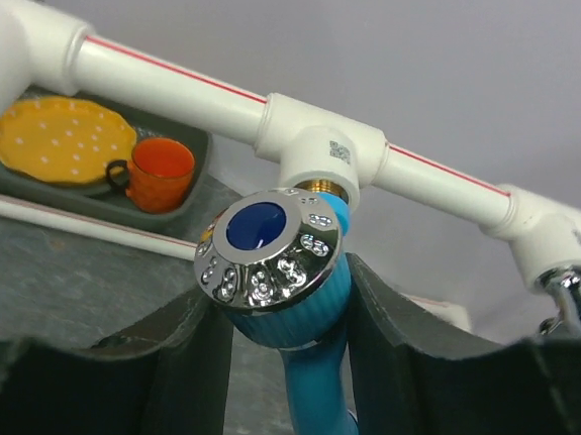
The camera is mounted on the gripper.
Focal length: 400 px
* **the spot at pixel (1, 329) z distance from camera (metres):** 0.431
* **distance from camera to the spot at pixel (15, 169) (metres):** 0.518
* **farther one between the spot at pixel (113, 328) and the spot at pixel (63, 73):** spot at pixel (113, 328)
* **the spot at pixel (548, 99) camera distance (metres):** 0.468
